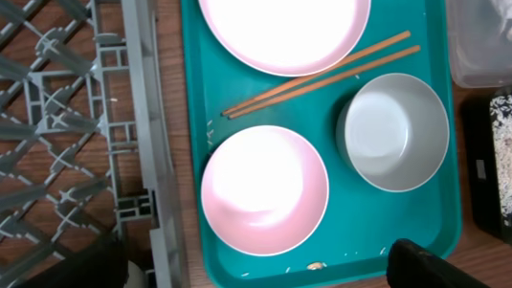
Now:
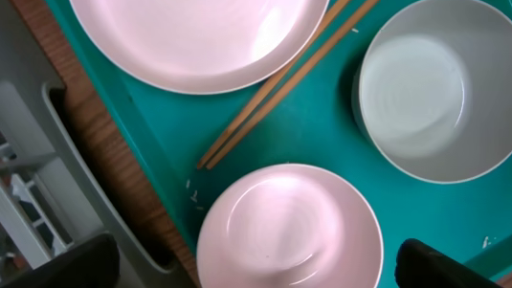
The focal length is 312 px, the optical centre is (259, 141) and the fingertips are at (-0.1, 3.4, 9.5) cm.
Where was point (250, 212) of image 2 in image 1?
[243, 160]
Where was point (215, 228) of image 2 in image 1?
[216, 161]
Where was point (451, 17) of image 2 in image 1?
[412, 92]
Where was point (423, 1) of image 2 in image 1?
[402, 73]
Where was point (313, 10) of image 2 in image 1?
[339, 51]
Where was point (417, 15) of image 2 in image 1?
[394, 82]
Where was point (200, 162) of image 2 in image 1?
[226, 110]
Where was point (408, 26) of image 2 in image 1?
[387, 87]
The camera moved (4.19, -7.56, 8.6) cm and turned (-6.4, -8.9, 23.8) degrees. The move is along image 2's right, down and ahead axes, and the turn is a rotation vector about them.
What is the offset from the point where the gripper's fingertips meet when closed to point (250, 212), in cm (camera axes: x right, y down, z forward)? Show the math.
Same point in image 1: (243, 160)
Lens distortion: small
Without the rotation = (243, 160) rotated by (6.4, 8.9, -23.8) degrees = (292, 121)
Disparity in y = 121 − 212 = -91 px
Pixels from centre = 121 − 141 = -20 px
Depth = (focal length × move down − pixels from centre × move ahead) ÷ disparity = (312 × (-7.56) − (-20) × 8.6) ÷ (-91) = (-2358.72 − (-172)) ÷ (-91) = -2186.72 ÷ (-91) = 24.0 cm
Right of the camera = (x − centre x) × depth ÷ focal length = (250 − 259) × 24.0 ÷ 312 = -0.7 cm
Down from the camera = (y − centre y) × depth ÷ focal length = (212 − 141) × 24.0 ÷ 312 = 5.5 cm
Offset = (right, down, depth) − fingertips = (-0.7, 5.5, 24.0) − (-0.1, 3.4, 9.5) = (-0.6, 2.1, 14.5) cm
Would closing now pinch that exact spot? no
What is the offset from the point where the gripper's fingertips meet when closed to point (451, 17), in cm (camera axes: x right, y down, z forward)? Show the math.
Same point in image 1: (412, 92)
Lens distortion: small
Without the rotation = (412, 92) rotated by (6.4, 8.9, -23.8) degrees = (437, -26)
Disparity in y = -26 − 17 = -43 px
Pixels from centre = -26 − 141 = -167 px
Depth = (focal length × move down − pixels from centre × move ahead) ÷ disparity = (312 × (-7.56) − (-167) × 8.6) ÷ (-43) = (-2358.72 − (-1436.2)) ÷ (-43) = -922.52 ÷ (-43) = 21.5 cm
Right of the camera ≈ 13.4 cm
Down from the camera ≈ -8.6 cm
Offset = (right, down, depth) − fingertips = (13.4, -8.6, 21.5) − (-0.1, 3.4, 9.5) = (13.5, -12.0, 12.0) cm
Would closing now pinch that exact spot? no
